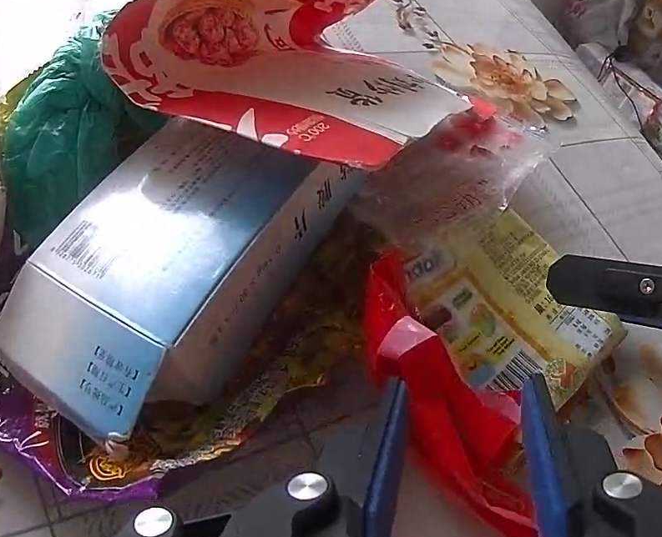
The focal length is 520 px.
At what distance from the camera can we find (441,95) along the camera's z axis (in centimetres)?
20.6

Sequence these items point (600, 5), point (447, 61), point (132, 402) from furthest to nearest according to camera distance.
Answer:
1. point (600, 5)
2. point (447, 61)
3. point (132, 402)

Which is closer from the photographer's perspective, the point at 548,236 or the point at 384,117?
the point at 384,117

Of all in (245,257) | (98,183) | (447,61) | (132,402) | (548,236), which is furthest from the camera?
(447,61)

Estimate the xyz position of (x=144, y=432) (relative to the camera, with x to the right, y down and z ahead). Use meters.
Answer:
(-0.059, 0.048, 0.142)

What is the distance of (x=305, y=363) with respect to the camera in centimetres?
17.2

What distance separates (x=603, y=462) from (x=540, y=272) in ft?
0.455

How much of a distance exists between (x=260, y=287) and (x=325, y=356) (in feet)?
0.111

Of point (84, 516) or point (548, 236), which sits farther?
point (548, 236)

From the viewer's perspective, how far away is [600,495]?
0.069m

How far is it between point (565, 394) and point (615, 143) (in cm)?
22.3

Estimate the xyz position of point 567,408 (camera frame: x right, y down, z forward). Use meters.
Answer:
(0.096, 0.060, 0.192)

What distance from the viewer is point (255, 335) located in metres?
0.172

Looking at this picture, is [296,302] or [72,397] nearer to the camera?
[72,397]

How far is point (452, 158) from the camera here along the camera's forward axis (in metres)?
0.240

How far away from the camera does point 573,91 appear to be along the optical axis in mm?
340

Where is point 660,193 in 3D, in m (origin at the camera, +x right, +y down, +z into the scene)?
(0.220, -0.052, 0.292)

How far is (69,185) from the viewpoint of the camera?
6.55 inches

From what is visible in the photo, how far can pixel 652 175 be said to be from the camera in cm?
30.3

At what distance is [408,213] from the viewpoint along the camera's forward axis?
0.702 ft

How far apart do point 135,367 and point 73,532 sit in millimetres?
68

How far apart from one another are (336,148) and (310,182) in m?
0.029

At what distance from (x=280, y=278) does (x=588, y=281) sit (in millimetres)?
108
